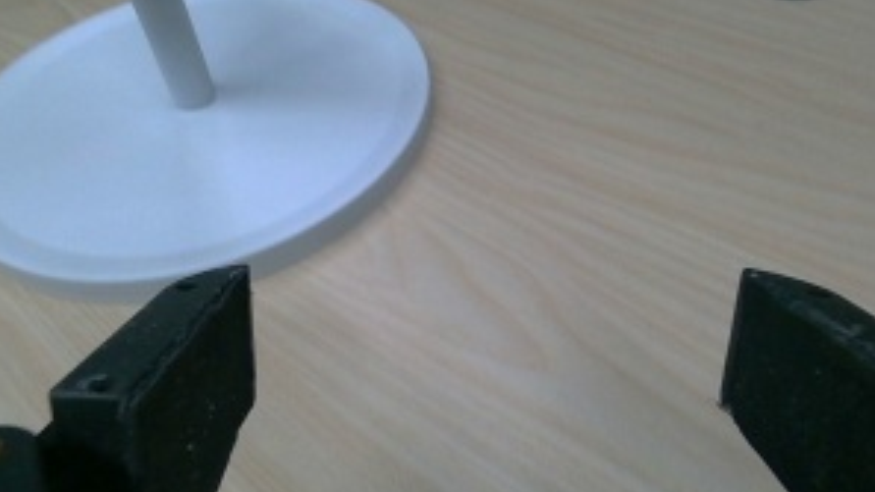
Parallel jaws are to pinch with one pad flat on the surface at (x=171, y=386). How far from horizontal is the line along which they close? roughly 0°
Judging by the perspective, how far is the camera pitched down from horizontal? roughly 49°
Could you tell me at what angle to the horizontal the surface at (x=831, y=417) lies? roughly 82°
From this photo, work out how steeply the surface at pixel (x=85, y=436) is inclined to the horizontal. roughly 52°
